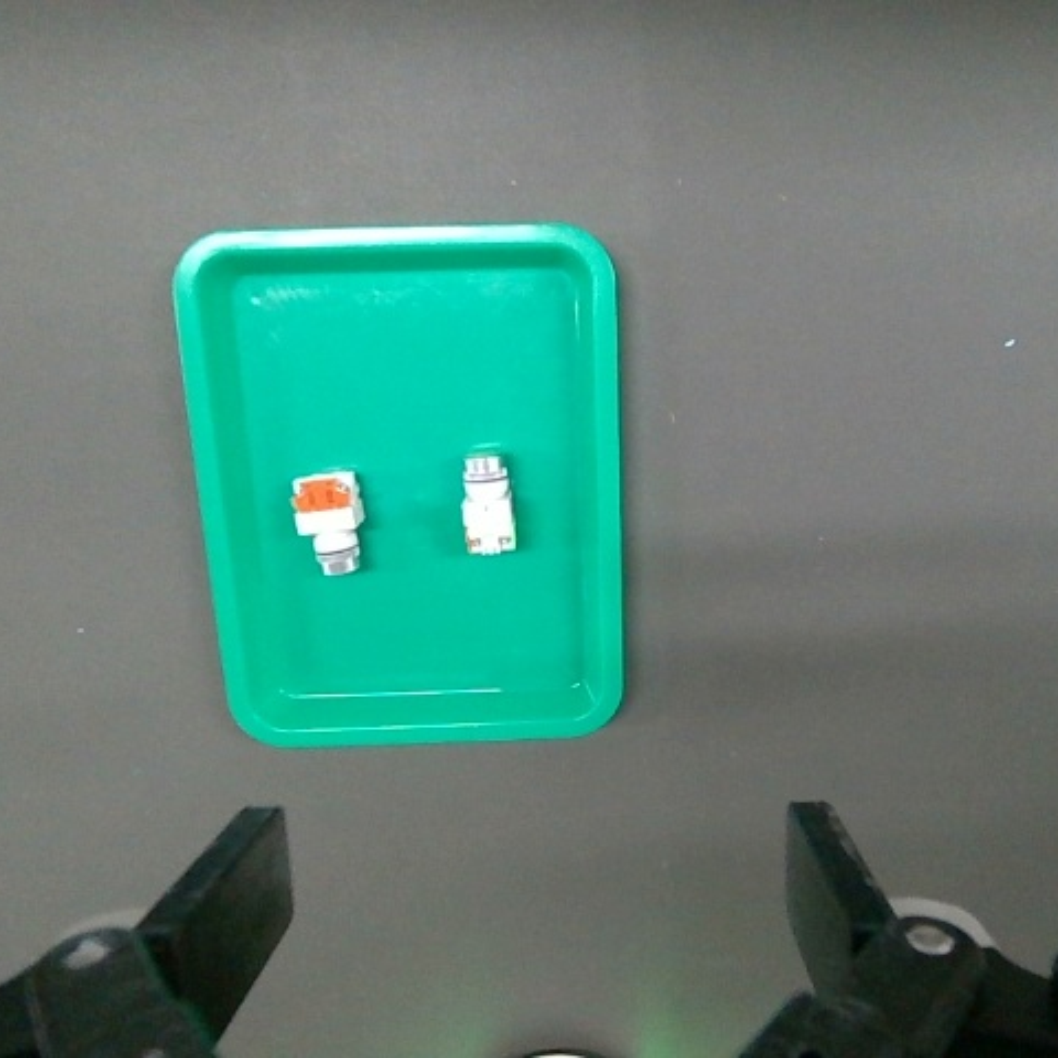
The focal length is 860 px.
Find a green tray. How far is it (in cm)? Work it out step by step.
Pixel: (384, 353)
Edges: (393, 229), (409, 741)
Span in pixels = √((409 - 393)² + (741 - 229)²) = 512 px
Physical span ≈ 33.0 cm
Distance from the camera = focal length · physical span / span in pixels = 860 · 33.0 / 512 = 55.4 cm
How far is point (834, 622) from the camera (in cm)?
59.9
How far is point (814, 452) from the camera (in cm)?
56.9
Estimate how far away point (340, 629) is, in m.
0.586
